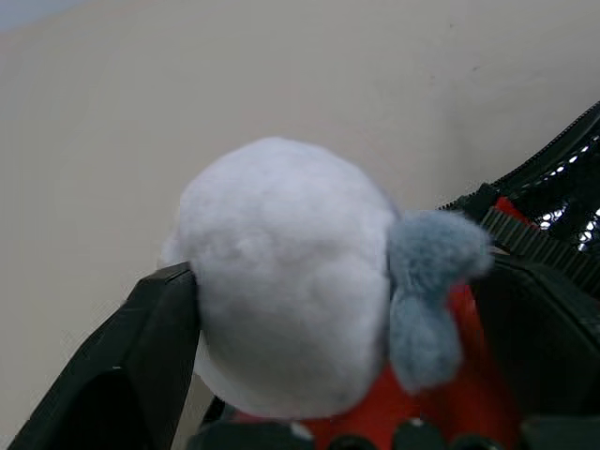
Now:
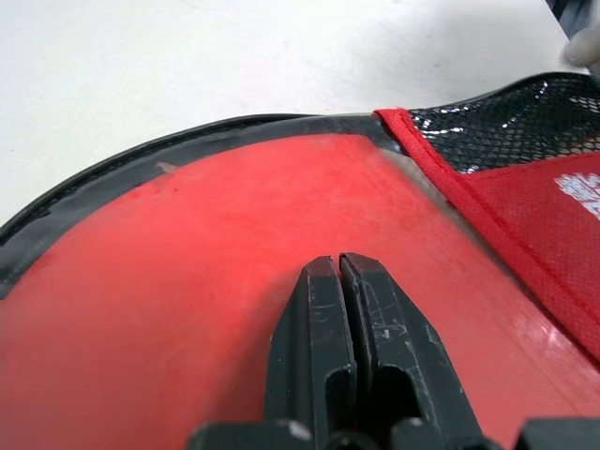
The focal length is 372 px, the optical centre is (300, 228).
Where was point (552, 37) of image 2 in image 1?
out of view
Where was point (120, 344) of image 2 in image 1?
out of view
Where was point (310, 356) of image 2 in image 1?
on the gripper
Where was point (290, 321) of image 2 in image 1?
on the gripper
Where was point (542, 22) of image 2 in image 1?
out of view
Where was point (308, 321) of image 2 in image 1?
on the gripper
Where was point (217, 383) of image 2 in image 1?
out of view
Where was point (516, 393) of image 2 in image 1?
out of view
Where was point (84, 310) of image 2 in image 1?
out of view
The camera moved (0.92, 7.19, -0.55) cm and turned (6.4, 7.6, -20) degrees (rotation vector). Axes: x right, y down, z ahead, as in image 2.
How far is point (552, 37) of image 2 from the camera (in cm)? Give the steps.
Match in image 1: out of view, so can't triangulate
Depth by eye ~ 25.8 cm
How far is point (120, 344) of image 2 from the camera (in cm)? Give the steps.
Match in image 1: out of view, so can't triangulate
Depth by eye ~ 9.4 cm
